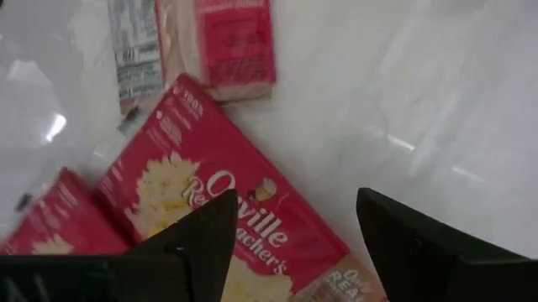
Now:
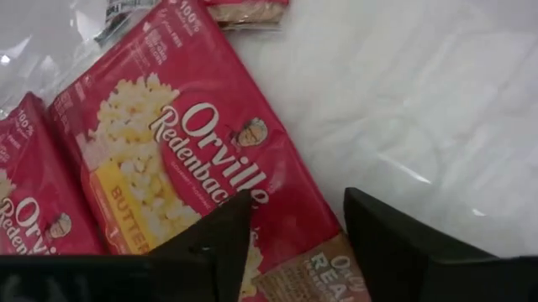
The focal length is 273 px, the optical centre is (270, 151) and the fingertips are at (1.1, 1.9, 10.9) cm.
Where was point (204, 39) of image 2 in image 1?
[209, 120]
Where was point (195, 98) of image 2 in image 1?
[213, 168]
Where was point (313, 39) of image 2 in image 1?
[300, 110]
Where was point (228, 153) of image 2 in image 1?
[248, 207]
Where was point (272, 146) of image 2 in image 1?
[283, 197]
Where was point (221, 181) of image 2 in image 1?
[247, 229]
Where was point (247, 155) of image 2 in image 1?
[264, 207]
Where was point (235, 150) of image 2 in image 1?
[254, 204]
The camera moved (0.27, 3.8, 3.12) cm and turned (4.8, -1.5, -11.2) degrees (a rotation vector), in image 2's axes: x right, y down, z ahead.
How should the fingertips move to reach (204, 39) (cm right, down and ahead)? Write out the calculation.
In image 1: (209, 120)
Lens distortion: small
Without the rotation = (209, 120) rotated by (-4.8, 1.5, 11.2) degrees = (222, 133)
Disparity in y = 133 - 39 = 94 px
Pixels from centre = 133 - 151 = -18 px
Depth = (focal length * move down - pixels from centre * move ahead) / disparity = (273 * 3.8 - (-18) * 3.12) / 94 = (1037.4 - (-56.16)) / 94 = 1093.56 / 94 = 11.6 cm
Right of the camera = (x - centre x) * depth / focal length = (204 - 270) * 11.6 / 273 = -2.8 cm
Down from the camera = (y - centre y) * depth / focal length = (39 - 151) * 11.6 / 273 = -4.8 cm
Offset = (right, down, depth) - fingertips = (-2.8, -4.8, 11.6) - (1.1, 1.9, 10.9) = (-3.9, -6.7, 0.7) cm
Would closing now pinch that exact spot? no
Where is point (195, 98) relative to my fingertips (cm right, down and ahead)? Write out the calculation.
In image 1: (213, 168)
Lens distortion: small
Without the rotation = (213, 168) rotated by (-4.8, 1.5, 11.2) degrees = (216, 180)
Disparity in y = 180 - 98 = 82 px
Pixels from centre = 180 - 151 = 29 px
Depth = (focal length * move down - pixels from centre * move ahead) / disparity = (273 * 3.8 - 29 * 3.12) / 82 = (1037.4 - 90.48) / 82 = 946.92 / 82 = 11.5 cm
Right of the camera = (x - centre x) * depth / focal length = (195 - 270) * 11.5 / 273 = -3.2 cm
Down from the camera = (y - centre y) * depth / focal length = (98 - 151) * 11.5 / 273 = -2.2 cm
Offset = (right, down, depth) - fingertips = (-3.2, -2.2, 11.5) - (1.1, 1.9, 10.9) = (-4.3, -4.1, 0.6) cm
Would closing now pinch that exact spot? no
